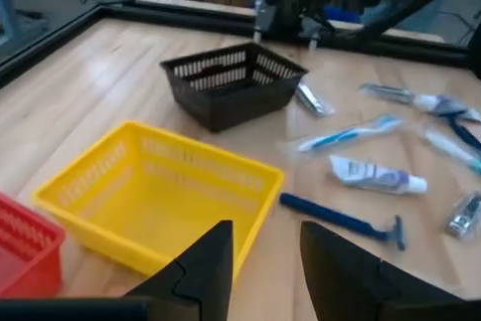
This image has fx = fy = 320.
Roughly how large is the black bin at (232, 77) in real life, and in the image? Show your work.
True size: about 16.7 cm
Opposite edges: (175, 99), (306, 70)
Apparent size = sqrt((306 - 175)^2 + (99 - 70)^2) = 134 px
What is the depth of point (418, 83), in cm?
53.8
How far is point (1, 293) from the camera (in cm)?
17.2
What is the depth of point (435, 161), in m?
0.382
